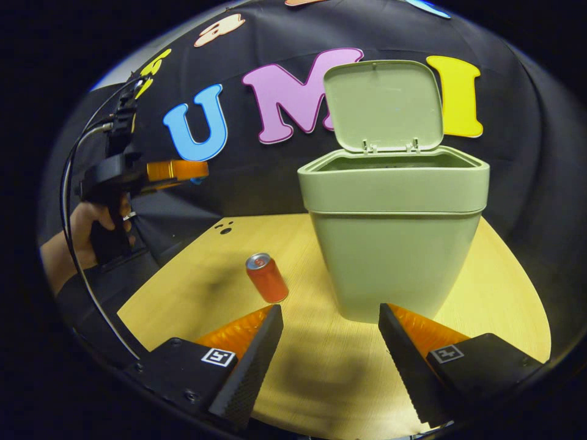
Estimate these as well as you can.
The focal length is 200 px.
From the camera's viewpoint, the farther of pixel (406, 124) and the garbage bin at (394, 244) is pixel (406, 124).
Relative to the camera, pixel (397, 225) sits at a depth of 16 centimetres.
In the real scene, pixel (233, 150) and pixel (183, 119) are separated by 27 centimetres, point to point.
